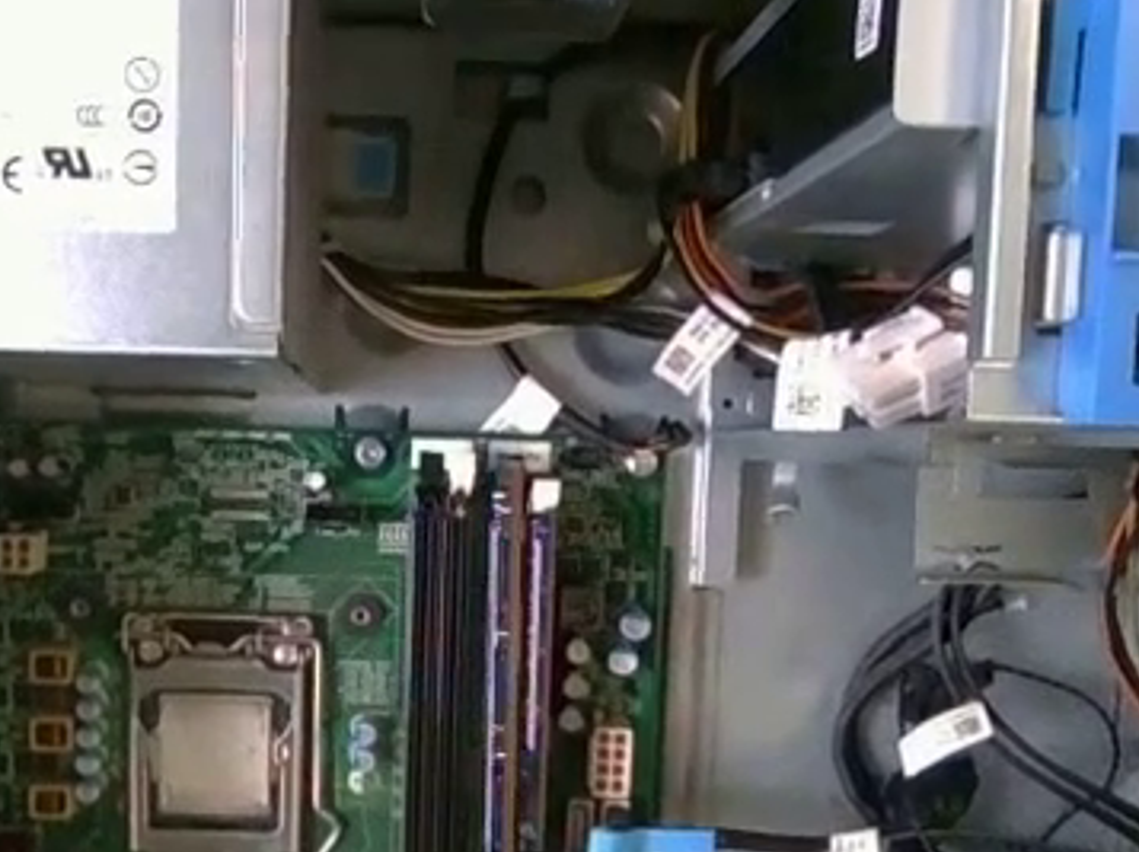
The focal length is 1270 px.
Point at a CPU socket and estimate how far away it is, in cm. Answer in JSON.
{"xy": [224, 687], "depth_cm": 33.5}
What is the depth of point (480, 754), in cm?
33.5
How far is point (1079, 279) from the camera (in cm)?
18.6
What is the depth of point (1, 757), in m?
0.34
